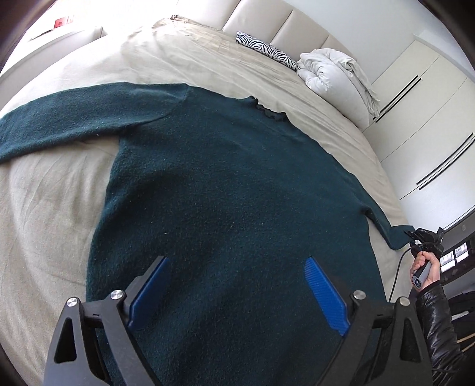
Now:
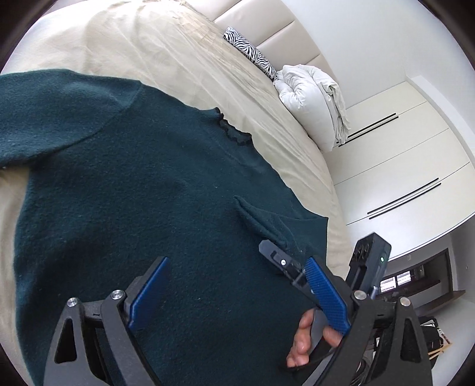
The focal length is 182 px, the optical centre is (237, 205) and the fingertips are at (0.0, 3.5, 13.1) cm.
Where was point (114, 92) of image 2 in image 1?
[170, 92]
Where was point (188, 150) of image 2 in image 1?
[237, 124]
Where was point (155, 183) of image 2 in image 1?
[217, 143]
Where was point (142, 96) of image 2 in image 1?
[192, 93]
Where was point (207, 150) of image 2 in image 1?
[252, 125]
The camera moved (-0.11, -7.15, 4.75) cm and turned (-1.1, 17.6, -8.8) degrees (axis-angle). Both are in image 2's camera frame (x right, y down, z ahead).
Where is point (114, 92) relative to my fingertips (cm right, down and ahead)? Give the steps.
In image 1: (170, 92)
Lens distortion: large, but it mostly cancels out here
Without the rotation = (170, 92) rotated by (1.1, -17.6, 8.8) degrees = (118, 52)
Parallax in y = 52 - 92 = -40 px
Pixels from centre = 52 - 205 = -153 px
Depth = (focal length × move down - pixels from centre × move ahead) / parallax = (182 × (-7.15) - (-153) × 4.75) / (-40) = (-1301.3 - (-726.75)) / (-40) = -574.55 / (-40) = 14.4 cm
Right of the camera ≈ -14.3 cm
Down from the camera ≈ -13.2 cm
From the fingertips = (right, down, depth) - fingertips = (-14.3, -13.2, 14.4) - (0.0, 3.5, 13.1) = (-14.3, -16.7, 1.3) cm
Between the fingers? no
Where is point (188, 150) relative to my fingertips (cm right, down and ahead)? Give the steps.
In image 1: (237, 124)
Lens distortion: too large to triangulate
Estimated depth ≈ 21.3 cm
Right of the camera ≈ -6.1 cm
Down from the camera ≈ -6.9 cm
From the fingertips = (right, down, depth) - fingertips = (-6.1, -6.9, 21.3) - (0.0, 3.5, 13.1) = (-6.1, -10.4, 8.2) cm
Between the fingers? no
